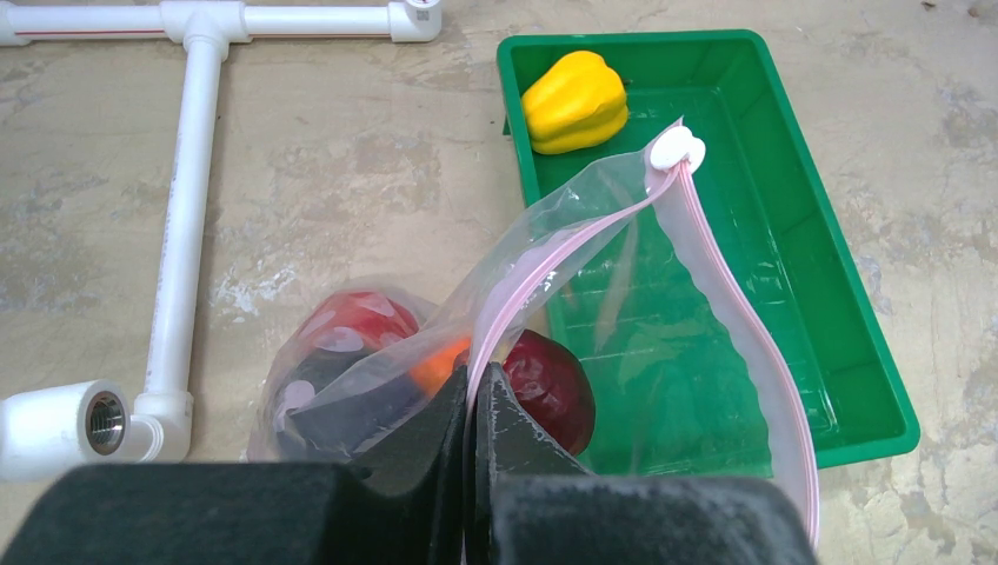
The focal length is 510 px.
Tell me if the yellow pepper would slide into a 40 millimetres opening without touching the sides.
no
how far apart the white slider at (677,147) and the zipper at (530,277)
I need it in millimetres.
64 millimetres
